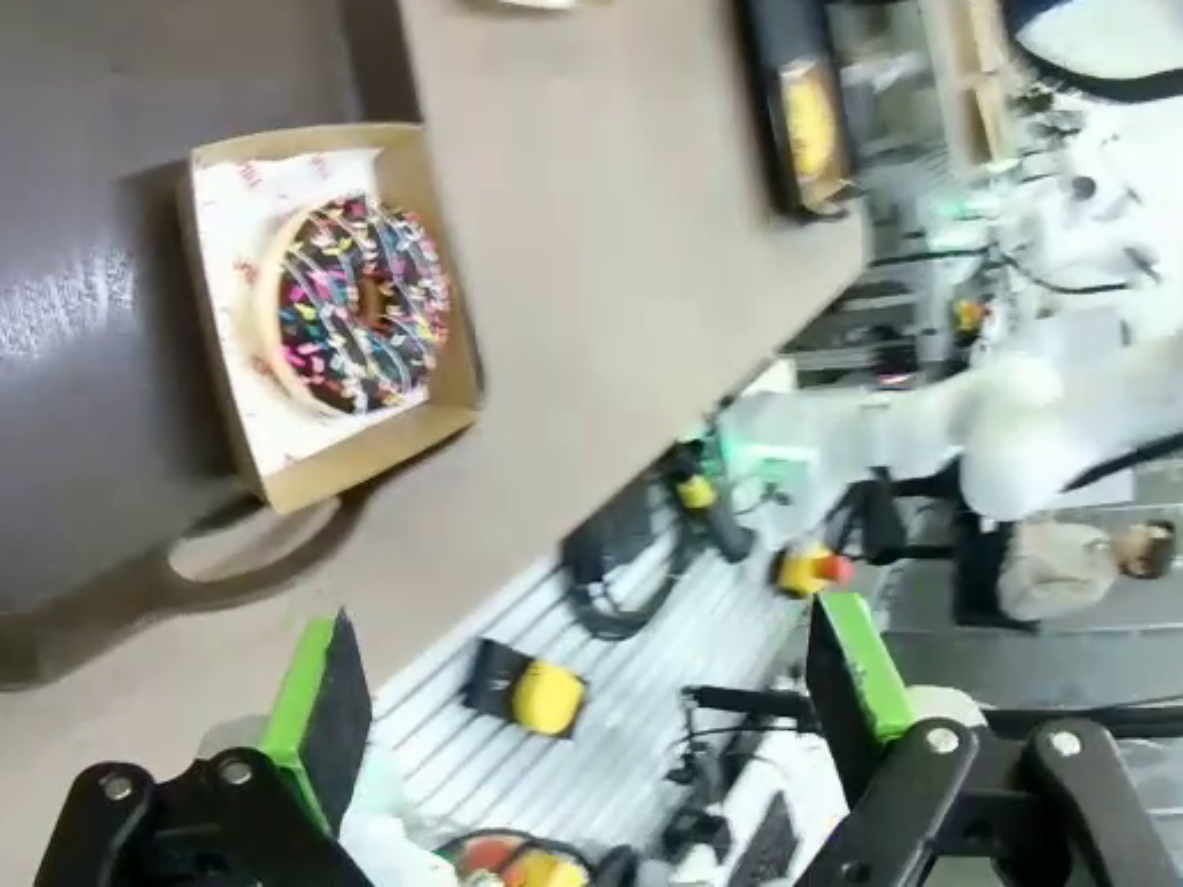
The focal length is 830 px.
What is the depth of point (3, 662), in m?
0.22
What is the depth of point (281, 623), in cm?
33.2
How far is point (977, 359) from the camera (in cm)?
267.2
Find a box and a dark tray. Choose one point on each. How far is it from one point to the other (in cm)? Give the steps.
Box: pixel (370, 444), depth: about 36.2 cm
Dark tray: pixel (784, 26), depth: about 85.7 cm
Gap in the image plane: about 50.0 cm
Depth gap = 85.7 - 36.2 = 49.5 cm
Straight-line distance = sqrt(gap in the image plane^2 + depth gap^2) = sqrt(50.0^2 + 49.5^2) = 70.4 cm
